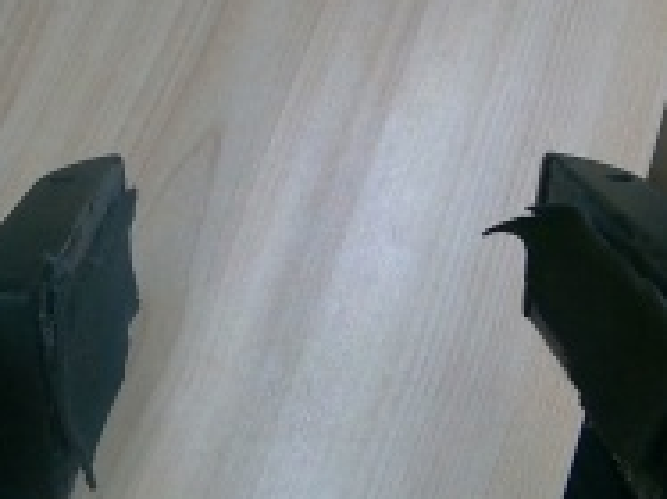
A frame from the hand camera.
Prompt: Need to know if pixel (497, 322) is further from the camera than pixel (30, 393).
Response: Yes.

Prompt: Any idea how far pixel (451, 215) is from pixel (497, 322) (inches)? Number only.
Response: 1.3

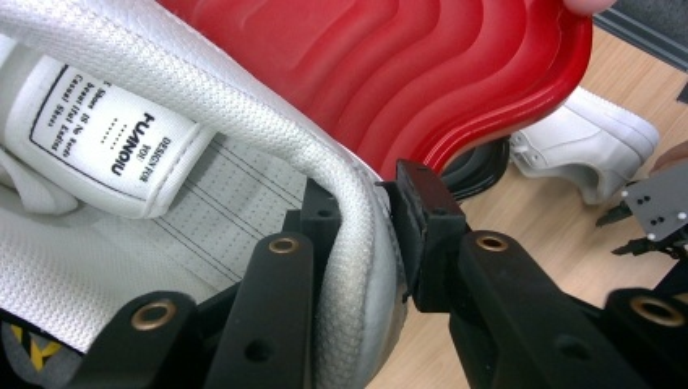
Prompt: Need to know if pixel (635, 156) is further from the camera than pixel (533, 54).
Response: Yes.

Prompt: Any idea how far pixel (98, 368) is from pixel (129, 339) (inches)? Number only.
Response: 0.2

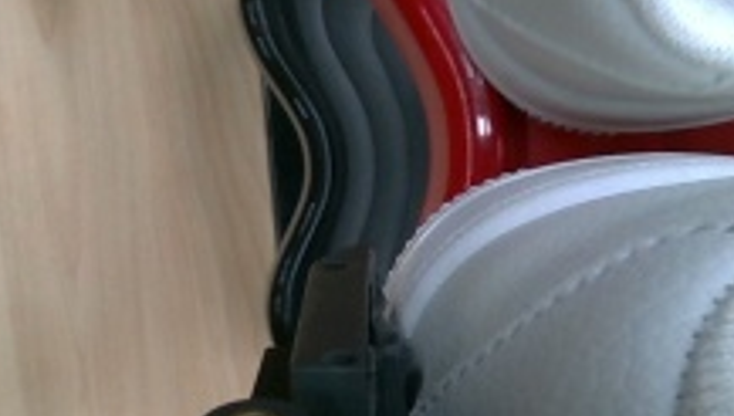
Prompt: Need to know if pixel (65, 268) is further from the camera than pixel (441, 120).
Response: Yes.

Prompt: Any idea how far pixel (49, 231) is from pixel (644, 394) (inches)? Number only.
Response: 17.7

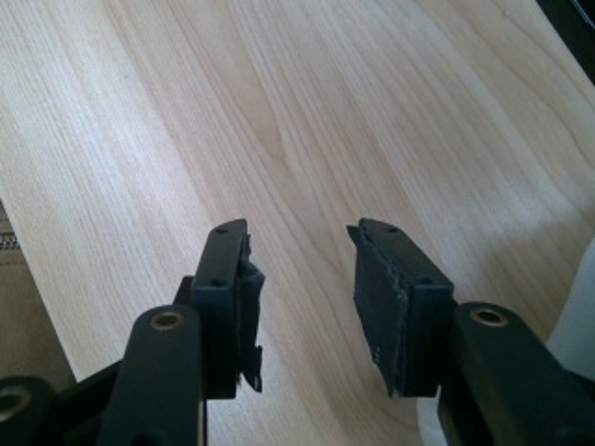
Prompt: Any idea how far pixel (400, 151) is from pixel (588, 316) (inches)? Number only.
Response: 3.5

